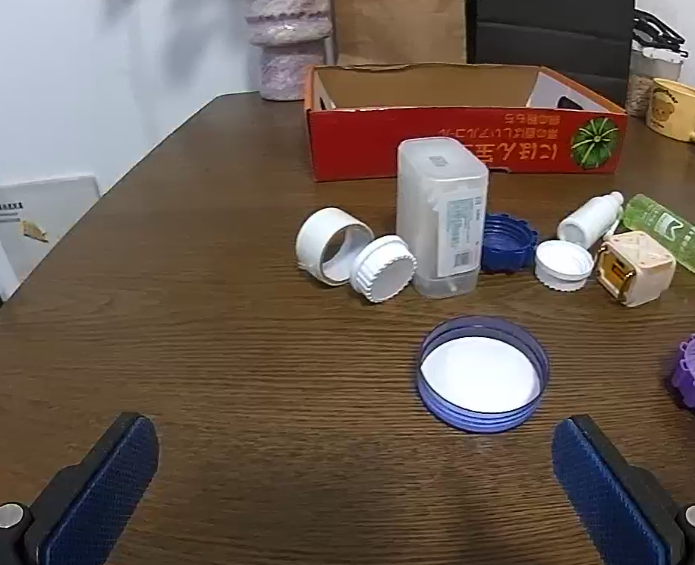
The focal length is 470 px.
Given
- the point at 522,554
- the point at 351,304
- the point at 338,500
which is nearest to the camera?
the point at 522,554

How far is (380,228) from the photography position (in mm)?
354

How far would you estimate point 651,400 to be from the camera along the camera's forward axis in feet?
0.673

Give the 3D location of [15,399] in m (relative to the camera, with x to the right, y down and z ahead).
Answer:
(-0.201, 0.071, 0.225)

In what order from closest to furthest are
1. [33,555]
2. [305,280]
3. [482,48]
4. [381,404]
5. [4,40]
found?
[33,555] → [381,404] → [305,280] → [482,48] → [4,40]

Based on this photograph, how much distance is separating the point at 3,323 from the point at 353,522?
11.47 inches

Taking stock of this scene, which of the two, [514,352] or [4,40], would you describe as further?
[4,40]

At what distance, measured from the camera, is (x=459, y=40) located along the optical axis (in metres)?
0.621

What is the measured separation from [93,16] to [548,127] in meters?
0.816

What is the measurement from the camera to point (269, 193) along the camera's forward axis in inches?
16.21

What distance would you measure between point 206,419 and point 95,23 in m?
0.844

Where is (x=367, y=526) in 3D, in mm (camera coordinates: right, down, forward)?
(8, 99, 171)

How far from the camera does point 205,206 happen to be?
400mm

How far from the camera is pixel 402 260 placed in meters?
0.264

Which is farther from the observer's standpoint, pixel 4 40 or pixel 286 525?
pixel 4 40

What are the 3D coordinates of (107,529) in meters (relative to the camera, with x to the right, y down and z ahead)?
(-0.047, 0.048, 0.074)

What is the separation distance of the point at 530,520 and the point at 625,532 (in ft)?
0.376

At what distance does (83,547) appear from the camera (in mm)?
65

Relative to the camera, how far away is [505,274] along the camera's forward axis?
29.9 cm

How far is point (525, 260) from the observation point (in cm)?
29.0

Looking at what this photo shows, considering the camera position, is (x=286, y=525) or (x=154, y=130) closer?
(x=286, y=525)

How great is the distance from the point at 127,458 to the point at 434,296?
0.220 metres

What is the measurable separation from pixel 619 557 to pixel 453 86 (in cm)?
60.9
